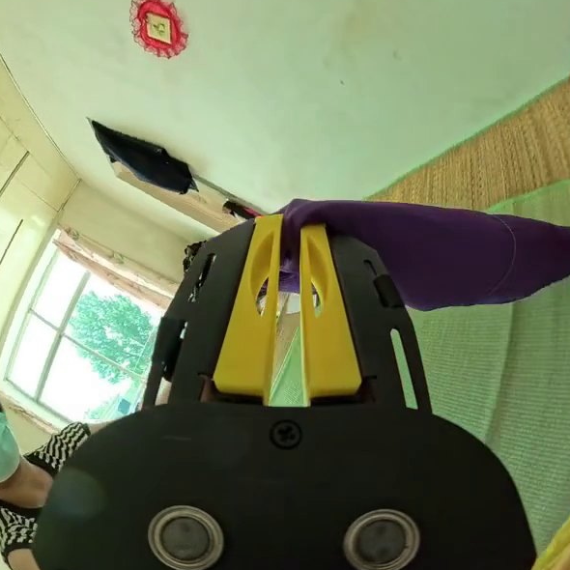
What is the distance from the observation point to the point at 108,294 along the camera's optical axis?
11.302 feet

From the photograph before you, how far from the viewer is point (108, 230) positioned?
3201 millimetres

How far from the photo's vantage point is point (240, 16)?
18.82 inches

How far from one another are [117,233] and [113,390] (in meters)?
2.344

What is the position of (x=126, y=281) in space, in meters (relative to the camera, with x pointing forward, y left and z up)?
(3.355, 2.147, -0.028)

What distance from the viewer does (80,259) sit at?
312.2cm

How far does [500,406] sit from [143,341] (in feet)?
13.195

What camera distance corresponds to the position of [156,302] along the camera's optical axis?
11.332 ft

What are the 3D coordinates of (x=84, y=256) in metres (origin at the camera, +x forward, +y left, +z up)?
(3.143, 2.743, 0.267)

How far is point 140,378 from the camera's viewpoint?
3.595 m

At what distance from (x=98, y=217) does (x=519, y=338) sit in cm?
416.3

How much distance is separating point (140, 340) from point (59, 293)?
144.9 cm

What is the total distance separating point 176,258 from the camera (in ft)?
11.544

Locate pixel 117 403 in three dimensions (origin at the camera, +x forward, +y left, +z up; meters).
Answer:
(3.576, 2.506, -1.902)

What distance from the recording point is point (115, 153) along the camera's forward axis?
4.751ft

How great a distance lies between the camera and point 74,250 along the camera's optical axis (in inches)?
120.89
